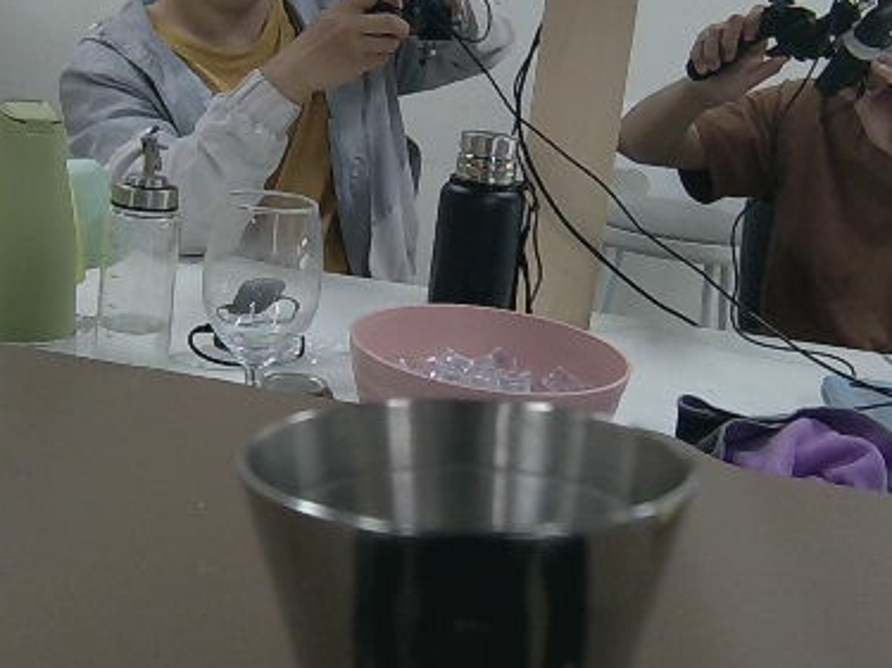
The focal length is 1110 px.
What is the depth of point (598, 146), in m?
1.14
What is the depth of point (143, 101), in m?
1.40
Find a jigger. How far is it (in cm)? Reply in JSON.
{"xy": [467, 550], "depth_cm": 16.3}
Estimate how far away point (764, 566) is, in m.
0.47
